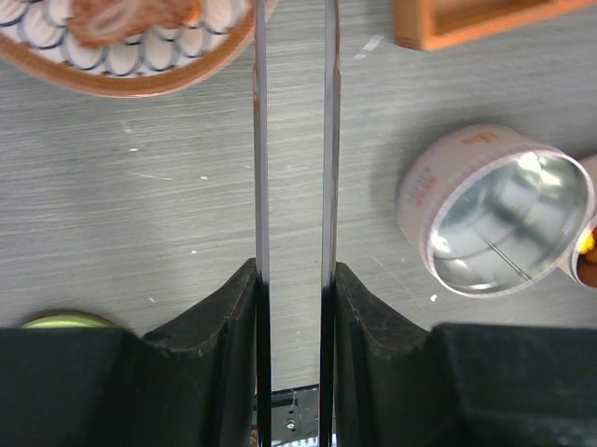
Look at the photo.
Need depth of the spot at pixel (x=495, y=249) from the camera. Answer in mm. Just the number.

368

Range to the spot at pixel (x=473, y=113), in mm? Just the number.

303

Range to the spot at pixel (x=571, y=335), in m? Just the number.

0.035

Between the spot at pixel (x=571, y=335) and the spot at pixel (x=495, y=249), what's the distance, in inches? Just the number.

14.8

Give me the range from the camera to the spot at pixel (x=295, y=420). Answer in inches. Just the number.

18.6

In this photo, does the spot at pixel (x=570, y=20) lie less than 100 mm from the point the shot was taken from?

no

